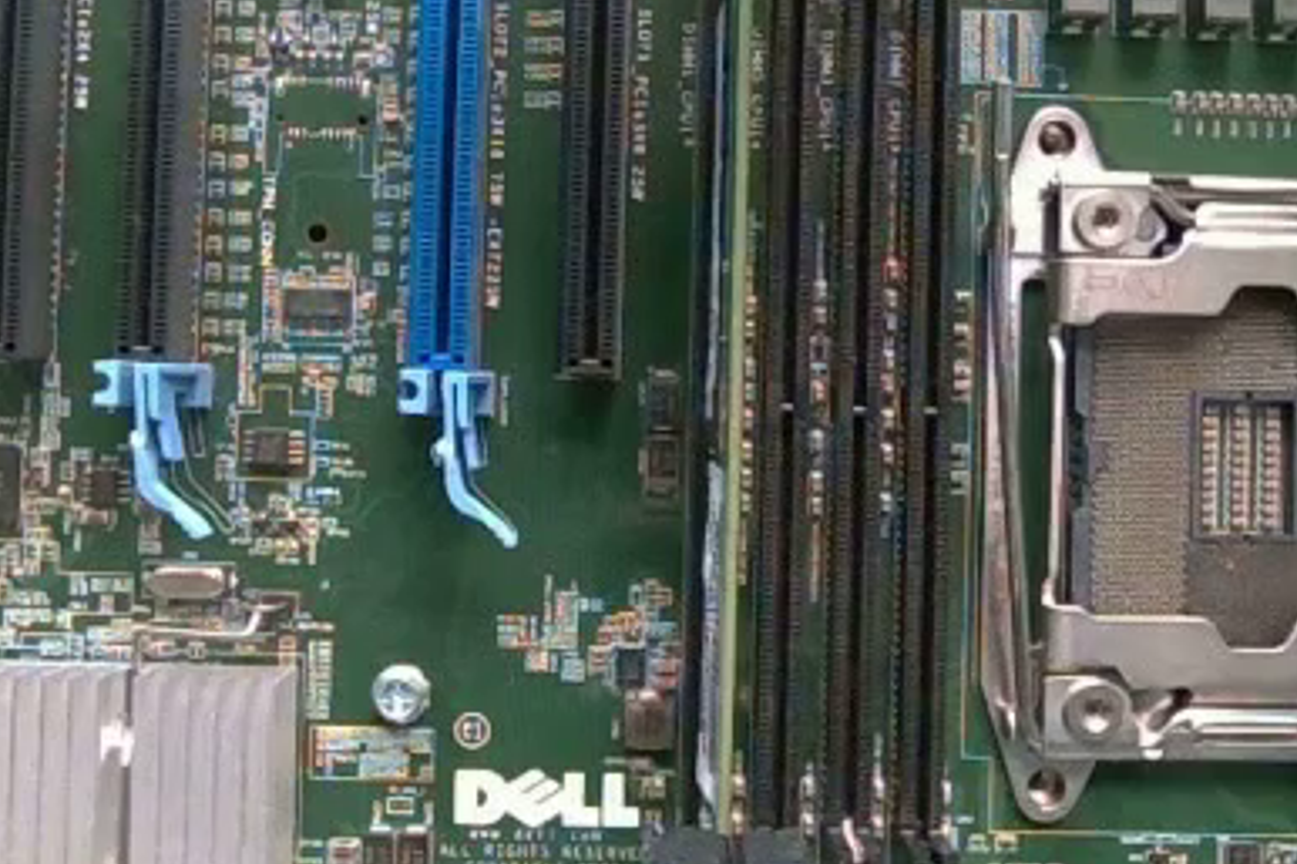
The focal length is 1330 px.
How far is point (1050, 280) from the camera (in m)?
0.189
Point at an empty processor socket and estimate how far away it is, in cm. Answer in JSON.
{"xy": [1254, 462], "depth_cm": 19.2}
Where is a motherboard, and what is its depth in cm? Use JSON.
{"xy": [330, 563], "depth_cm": 19.0}
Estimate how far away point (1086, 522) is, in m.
0.190
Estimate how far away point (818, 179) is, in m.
0.192
